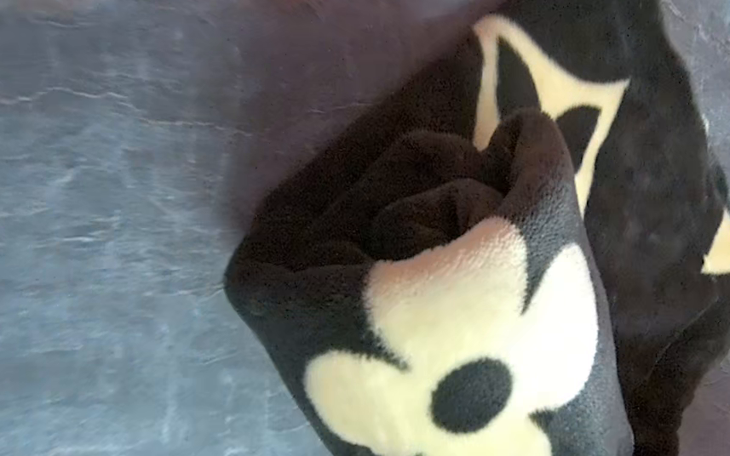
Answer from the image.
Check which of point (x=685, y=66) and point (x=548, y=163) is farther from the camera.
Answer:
Point (x=685, y=66).
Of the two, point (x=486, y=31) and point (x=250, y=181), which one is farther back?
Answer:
Point (x=486, y=31).
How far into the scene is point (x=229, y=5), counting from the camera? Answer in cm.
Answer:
22.3 cm.
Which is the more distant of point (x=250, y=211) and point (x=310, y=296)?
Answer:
Point (x=250, y=211).
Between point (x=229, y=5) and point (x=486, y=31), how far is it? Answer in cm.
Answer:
11.7 cm.
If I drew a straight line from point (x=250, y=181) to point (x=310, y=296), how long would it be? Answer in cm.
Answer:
8.2 cm.
